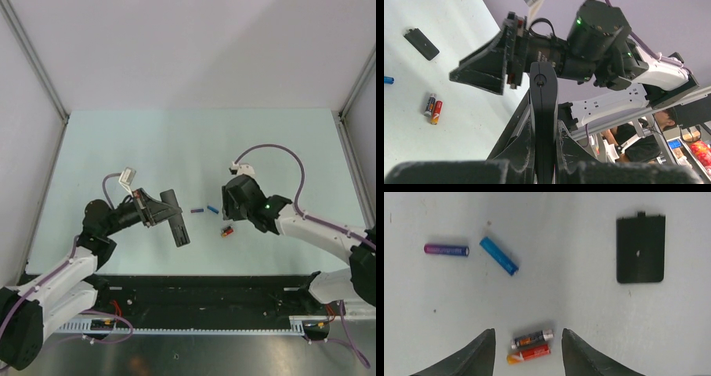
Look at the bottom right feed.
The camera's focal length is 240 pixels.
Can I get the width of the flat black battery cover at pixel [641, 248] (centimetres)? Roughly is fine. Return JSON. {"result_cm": 4}
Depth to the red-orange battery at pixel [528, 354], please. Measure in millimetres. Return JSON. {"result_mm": 227}
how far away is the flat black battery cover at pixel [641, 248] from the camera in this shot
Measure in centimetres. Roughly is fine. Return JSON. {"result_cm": 20}
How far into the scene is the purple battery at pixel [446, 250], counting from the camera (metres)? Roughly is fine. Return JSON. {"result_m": 0.23}
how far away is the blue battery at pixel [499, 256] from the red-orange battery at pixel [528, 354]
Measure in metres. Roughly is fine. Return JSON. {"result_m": 0.10}
